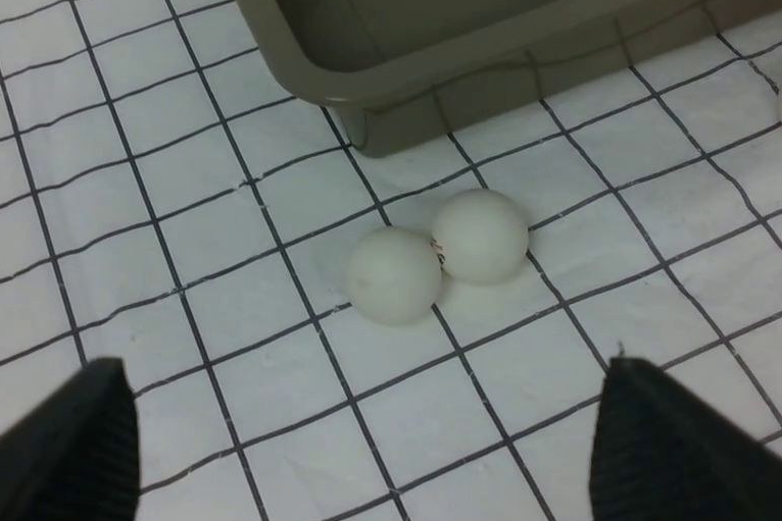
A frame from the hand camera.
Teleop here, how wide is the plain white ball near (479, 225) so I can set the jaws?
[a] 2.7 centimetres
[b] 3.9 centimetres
b

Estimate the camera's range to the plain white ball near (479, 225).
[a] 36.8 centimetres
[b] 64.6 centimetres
a

